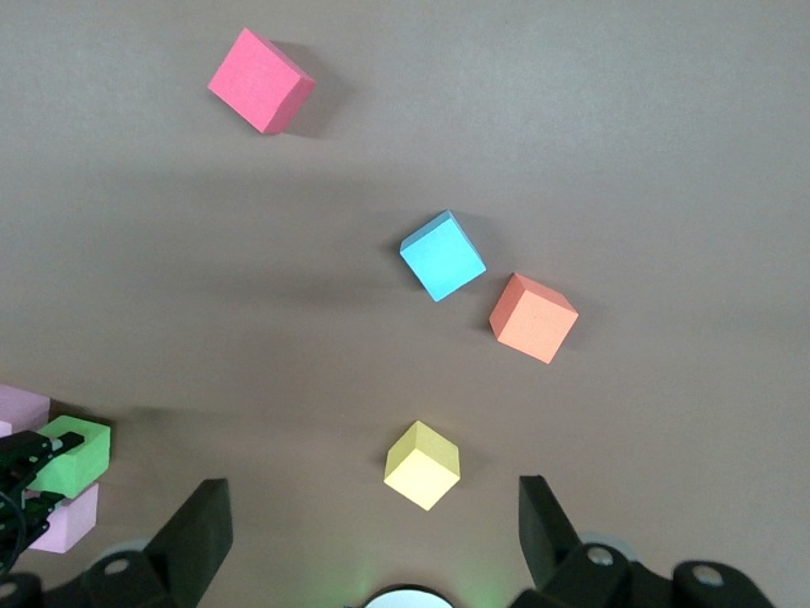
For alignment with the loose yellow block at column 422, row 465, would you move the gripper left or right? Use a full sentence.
To bring the tool in line with the loose yellow block at column 422, row 465, nudge it right.
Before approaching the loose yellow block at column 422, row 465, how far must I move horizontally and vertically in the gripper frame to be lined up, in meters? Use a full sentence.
The alignment correction needed for the loose yellow block at column 422, row 465 in the tool frame is 0.030 meters right and 0.159 meters down.
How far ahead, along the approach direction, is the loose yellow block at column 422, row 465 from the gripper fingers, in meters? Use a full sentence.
Along the tool axis, the loose yellow block at column 422, row 465 sits beyond the tool tip by 0.359 meters.
